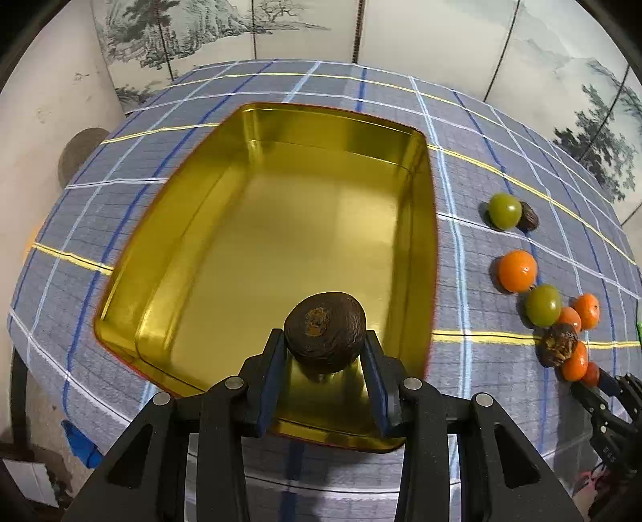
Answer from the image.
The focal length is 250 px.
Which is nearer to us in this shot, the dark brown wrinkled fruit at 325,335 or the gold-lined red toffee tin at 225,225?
the dark brown wrinkled fruit
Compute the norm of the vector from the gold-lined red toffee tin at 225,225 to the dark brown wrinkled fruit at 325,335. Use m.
0.127 m
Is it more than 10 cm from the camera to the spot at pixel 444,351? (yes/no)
yes
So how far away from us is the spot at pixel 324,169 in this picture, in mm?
214 mm
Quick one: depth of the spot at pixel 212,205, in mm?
189 mm
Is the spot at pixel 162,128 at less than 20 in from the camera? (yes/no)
yes
